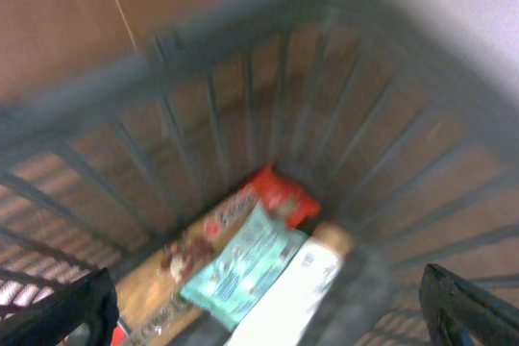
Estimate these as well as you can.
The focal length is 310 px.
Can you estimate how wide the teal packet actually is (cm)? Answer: The teal packet has a width of 6.7 cm.
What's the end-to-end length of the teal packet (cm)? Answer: Lengthwise, the teal packet comes in at around 12.9 cm.
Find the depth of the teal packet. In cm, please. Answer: Looking through the camera, the teal packet is about 34.0 cm away.
